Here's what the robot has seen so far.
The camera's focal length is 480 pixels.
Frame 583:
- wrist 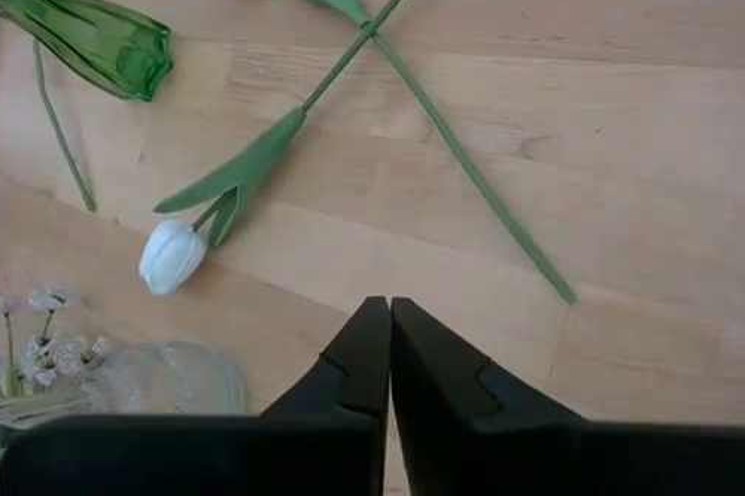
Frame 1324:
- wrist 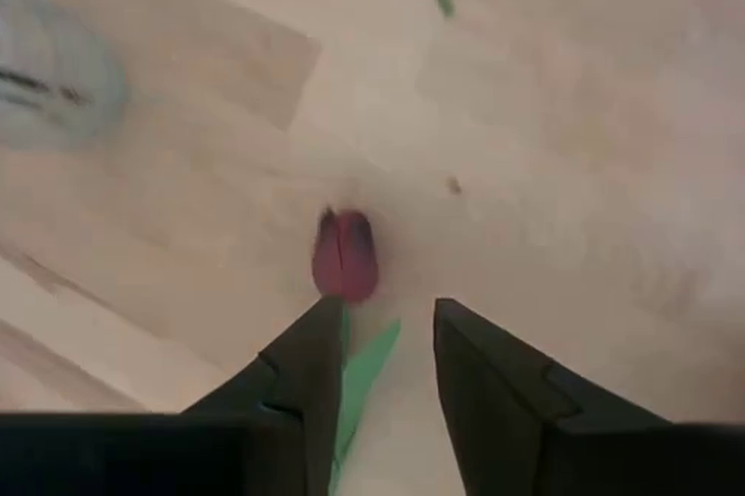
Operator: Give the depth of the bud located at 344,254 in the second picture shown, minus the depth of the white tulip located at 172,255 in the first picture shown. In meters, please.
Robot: -0.057 meters
